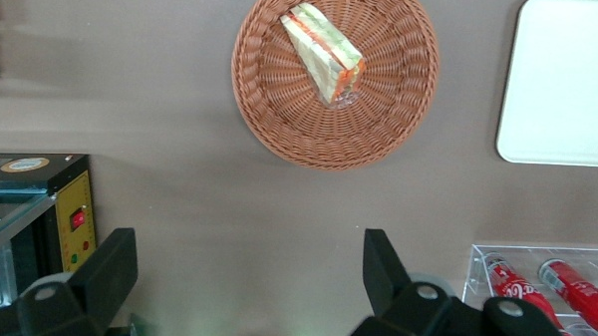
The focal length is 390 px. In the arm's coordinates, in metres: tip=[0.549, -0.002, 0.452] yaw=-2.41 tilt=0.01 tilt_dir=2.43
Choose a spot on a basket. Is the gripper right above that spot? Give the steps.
Basket: pixel (260, 87)
Spot straight below the gripper: (271, 94)
Gap right in the image ~ -0.017 m
Gap up in the image ~ 0.013 m
Image right, in the arm's axes = (cos(yaw), sin(yaw)) = (cos(-2.41), sin(-2.41)) = (-0.744, -0.668)
Image up, in the arm's axes = (-sin(yaw), cos(yaw)) = (0.668, -0.744)
Move = gap right * image right + gap up * image up = -0.017 * (-0.744, -0.668) + 0.013 * (0.668, -0.744) = (0.021, 0.002) m
New position = tip + move = (0.549, -0.002) + (0.021, 0.002) = (0.570, 0.000) m
Distance to move = sqrt(0.021**2 + 0.002**2) = 0.021 m
Lined up (within 0.02 m)? 0.021 >= 0.02, so no
